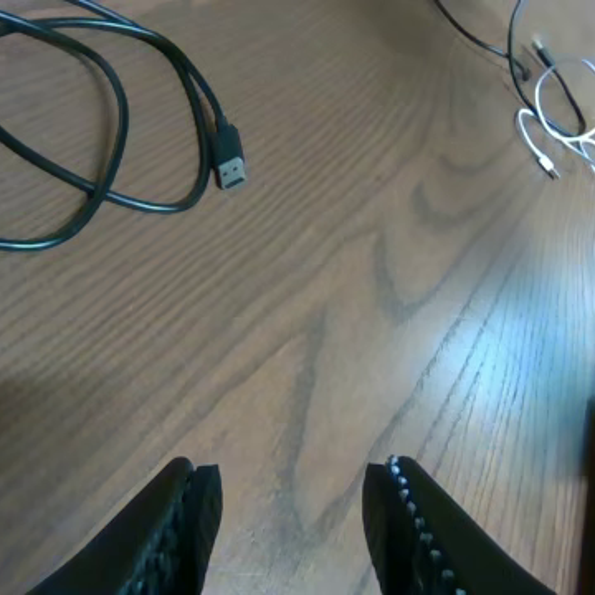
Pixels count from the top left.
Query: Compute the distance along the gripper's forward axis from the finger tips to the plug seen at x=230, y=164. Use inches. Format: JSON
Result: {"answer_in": 7.9}
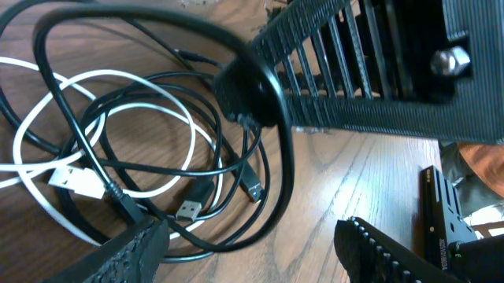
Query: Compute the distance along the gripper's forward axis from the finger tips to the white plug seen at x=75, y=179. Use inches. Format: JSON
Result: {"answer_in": 1.6}
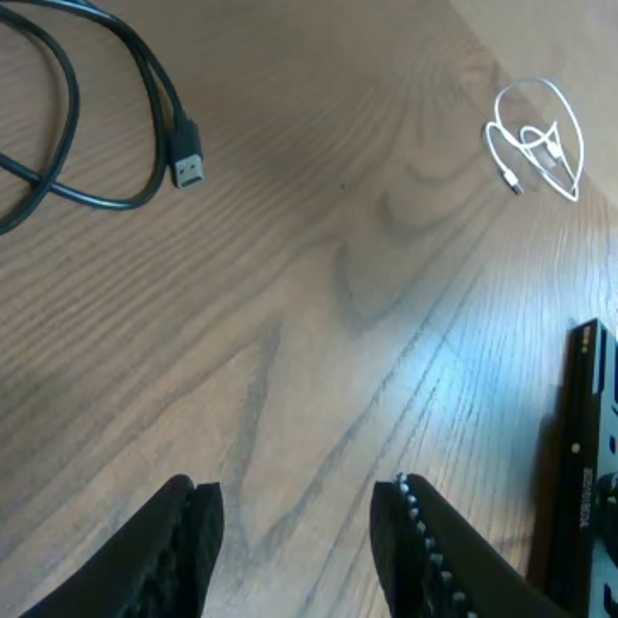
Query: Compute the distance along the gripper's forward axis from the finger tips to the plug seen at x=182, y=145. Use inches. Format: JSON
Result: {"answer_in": 8.0}
